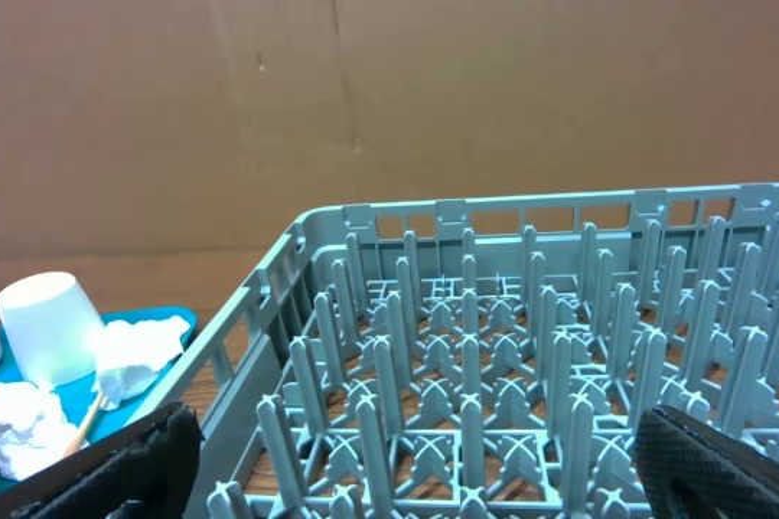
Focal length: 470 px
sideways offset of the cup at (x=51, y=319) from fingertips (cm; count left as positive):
31.2
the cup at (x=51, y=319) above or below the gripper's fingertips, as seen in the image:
above
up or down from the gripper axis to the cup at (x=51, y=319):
down
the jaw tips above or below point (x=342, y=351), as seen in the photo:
below
